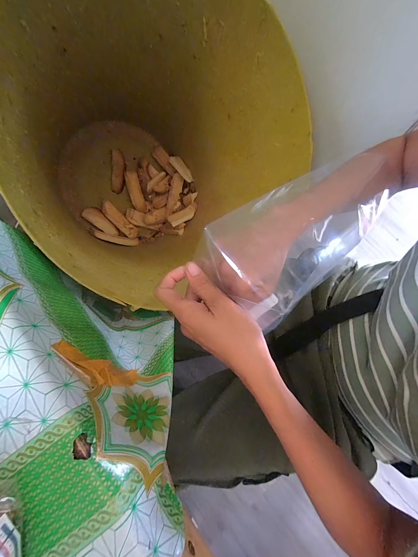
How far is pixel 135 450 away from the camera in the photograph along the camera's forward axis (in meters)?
0.16

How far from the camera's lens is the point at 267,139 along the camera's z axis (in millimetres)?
435

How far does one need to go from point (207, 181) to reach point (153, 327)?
0.48 metres

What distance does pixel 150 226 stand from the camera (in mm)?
757

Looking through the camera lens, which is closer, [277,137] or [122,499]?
[122,499]

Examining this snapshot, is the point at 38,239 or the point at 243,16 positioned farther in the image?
the point at 243,16

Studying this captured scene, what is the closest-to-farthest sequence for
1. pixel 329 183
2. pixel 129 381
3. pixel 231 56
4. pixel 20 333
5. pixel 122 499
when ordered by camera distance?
pixel 122 499, pixel 20 333, pixel 129 381, pixel 329 183, pixel 231 56

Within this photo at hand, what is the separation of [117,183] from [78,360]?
2.173 feet

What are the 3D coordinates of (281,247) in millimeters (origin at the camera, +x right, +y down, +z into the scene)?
(80, -34, 244)

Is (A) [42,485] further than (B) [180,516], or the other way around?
(B) [180,516]

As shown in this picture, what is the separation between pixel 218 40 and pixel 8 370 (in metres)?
0.50

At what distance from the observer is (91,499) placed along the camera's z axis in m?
0.13

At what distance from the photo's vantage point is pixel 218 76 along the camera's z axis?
40.9 cm

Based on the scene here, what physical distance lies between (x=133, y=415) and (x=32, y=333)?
0.10m

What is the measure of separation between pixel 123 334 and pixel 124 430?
147 mm

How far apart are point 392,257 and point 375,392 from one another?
0.69m

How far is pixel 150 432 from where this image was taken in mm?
182

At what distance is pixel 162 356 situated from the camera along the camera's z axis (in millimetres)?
264

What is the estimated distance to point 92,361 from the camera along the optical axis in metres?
0.19

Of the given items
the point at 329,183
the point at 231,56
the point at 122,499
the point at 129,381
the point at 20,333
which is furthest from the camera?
the point at 231,56

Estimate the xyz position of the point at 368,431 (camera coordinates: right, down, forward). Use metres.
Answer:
(0.219, 0.209, 0.304)

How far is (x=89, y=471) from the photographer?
13.1 centimetres

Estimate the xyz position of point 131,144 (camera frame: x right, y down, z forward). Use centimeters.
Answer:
(-23.5, -40.6, 67.2)
